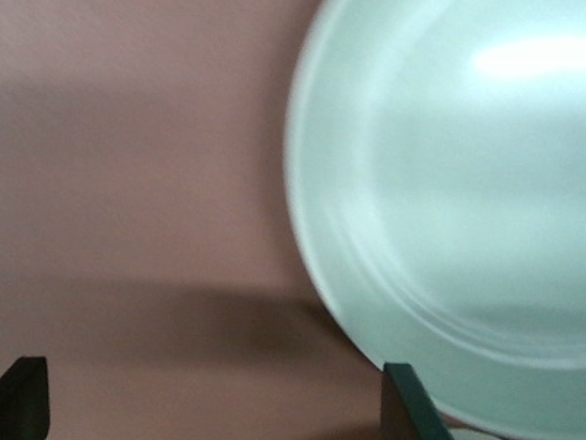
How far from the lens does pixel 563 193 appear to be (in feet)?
0.668

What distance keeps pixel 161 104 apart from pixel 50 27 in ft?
0.159

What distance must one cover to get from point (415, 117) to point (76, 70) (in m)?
0.122

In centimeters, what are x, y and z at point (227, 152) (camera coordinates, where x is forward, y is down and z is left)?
(20.5, -2.5, 2.4)

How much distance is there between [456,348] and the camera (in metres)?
0.210

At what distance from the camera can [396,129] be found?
7.73 inches

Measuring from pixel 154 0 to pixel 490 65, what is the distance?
118 mm

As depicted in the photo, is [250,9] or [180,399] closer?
[250,9]

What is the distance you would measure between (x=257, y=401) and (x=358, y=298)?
2.60 inches

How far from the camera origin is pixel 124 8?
191 mm

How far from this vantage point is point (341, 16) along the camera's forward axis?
0.562ft

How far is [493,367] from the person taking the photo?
0.211 meters

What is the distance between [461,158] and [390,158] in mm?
24

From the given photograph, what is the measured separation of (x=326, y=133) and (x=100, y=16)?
91mm

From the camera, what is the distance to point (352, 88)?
0.186 metres

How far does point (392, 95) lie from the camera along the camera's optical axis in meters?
0.193

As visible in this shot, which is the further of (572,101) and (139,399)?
(139,399)

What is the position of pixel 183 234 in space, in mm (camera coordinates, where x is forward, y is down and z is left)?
(212, 5, 41)

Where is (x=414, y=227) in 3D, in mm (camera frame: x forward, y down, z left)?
(204, 2, -42)

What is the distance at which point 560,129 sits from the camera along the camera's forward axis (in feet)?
0.651
